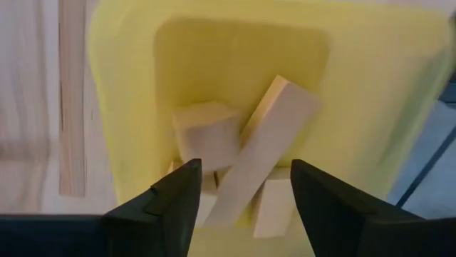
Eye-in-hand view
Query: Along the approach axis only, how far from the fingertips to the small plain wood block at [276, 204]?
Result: 1.9 inches
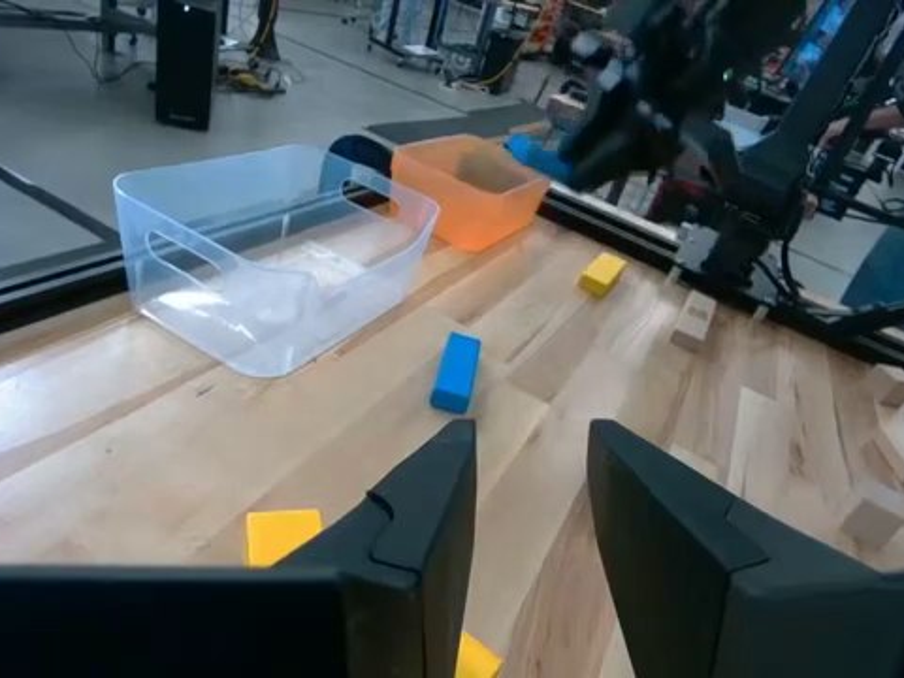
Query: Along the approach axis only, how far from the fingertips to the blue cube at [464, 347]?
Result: 12.6 inches
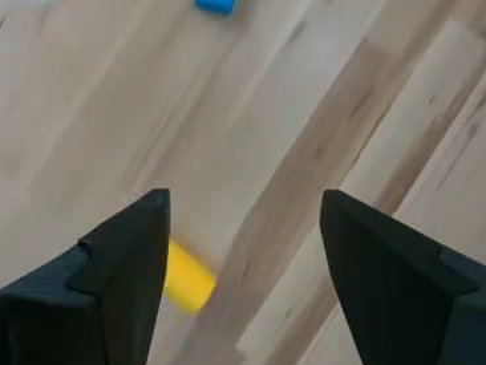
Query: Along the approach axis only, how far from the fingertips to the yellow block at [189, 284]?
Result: 4.9 inches
